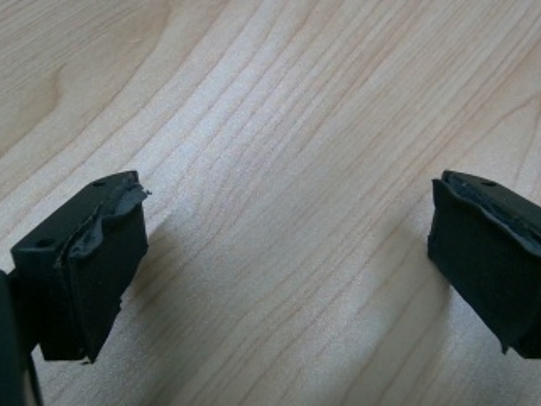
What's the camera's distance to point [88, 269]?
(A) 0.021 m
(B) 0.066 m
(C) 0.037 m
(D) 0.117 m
(B)
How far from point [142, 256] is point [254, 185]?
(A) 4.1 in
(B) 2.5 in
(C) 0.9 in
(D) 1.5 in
(D)
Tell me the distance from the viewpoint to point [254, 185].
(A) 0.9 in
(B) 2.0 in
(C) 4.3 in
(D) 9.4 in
(C)
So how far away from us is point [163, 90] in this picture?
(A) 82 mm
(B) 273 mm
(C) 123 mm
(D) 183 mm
(C)
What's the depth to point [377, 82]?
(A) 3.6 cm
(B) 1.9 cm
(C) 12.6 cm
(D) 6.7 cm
(C)
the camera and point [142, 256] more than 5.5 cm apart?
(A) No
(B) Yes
(B)
